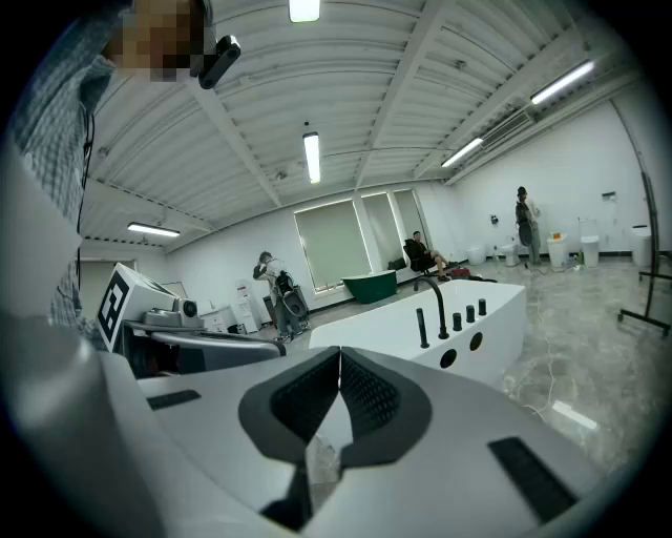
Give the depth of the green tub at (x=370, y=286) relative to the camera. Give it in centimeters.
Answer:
333.3 cm
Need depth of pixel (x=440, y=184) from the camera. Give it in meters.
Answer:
4.218 m
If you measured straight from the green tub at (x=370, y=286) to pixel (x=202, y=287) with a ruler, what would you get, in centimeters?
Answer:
444.5 cm
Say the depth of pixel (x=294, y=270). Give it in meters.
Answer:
3.863 m
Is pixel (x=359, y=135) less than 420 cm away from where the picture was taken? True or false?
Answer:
true
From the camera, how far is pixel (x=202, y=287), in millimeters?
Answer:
3540 mm
